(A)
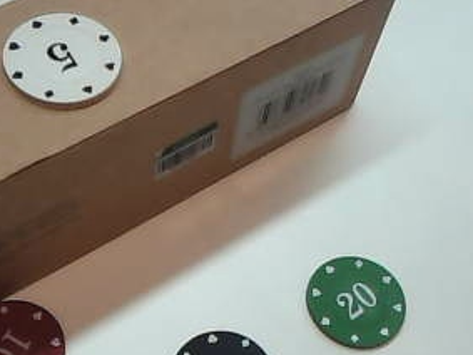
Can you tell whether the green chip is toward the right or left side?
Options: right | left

right

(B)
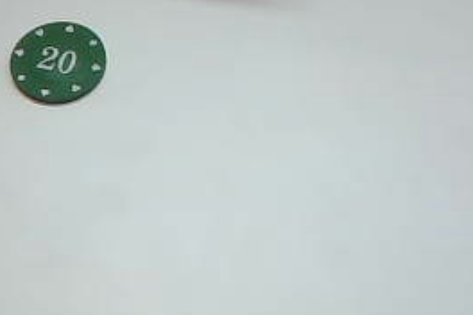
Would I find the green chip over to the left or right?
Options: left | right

left

